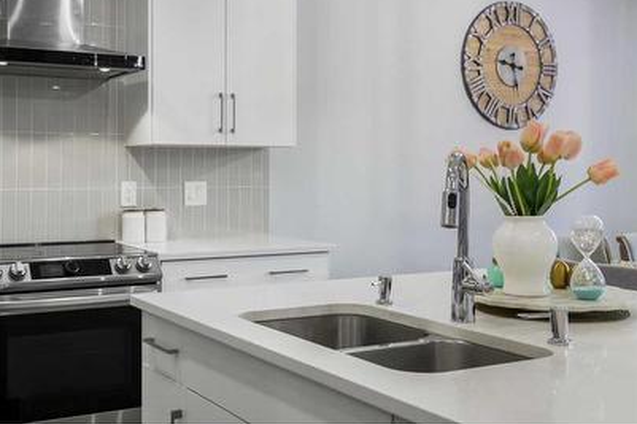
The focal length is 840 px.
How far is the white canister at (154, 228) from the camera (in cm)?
394.3
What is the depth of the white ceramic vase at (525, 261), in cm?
200.8
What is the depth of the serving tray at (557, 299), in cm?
195.5
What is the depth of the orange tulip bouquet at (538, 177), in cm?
198.6
